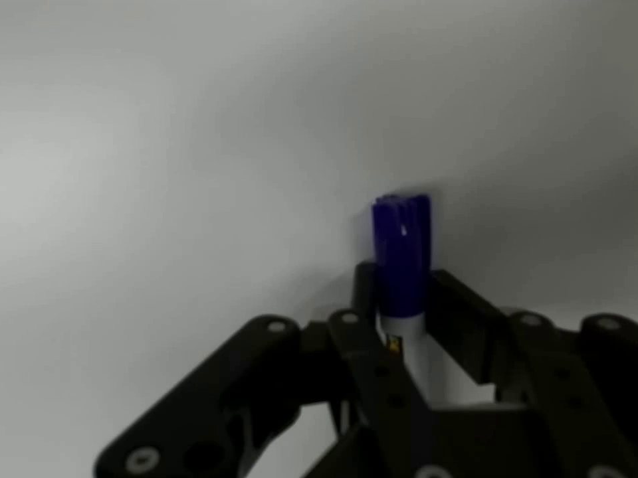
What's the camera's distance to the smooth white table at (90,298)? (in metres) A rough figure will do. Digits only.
0.19
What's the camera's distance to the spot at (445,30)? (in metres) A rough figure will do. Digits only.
0.14
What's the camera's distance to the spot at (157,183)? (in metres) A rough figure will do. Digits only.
0.17
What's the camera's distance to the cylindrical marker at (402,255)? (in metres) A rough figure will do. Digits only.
0.15
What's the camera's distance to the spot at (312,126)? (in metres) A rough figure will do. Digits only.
0.16
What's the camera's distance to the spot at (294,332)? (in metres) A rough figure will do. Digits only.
0.12
